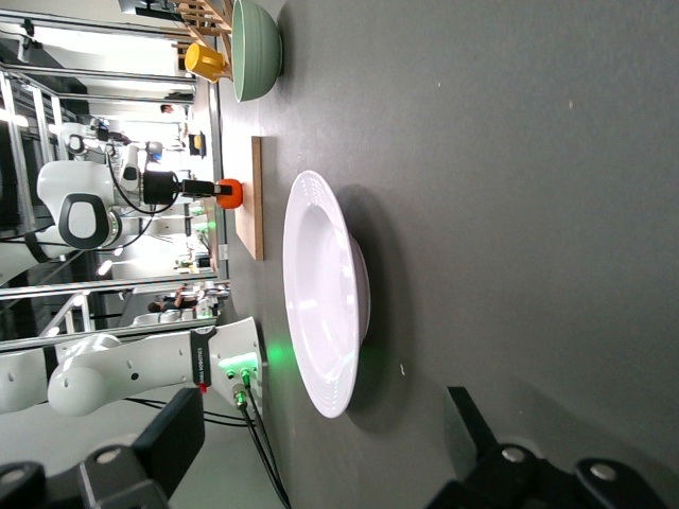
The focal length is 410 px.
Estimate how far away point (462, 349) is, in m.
0.227
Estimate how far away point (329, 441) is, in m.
0.464
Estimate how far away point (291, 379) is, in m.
0.630
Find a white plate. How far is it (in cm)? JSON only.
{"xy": [324, 265], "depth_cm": 40.5}
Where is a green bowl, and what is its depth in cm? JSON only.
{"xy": [256, 37], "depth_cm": 51.7}
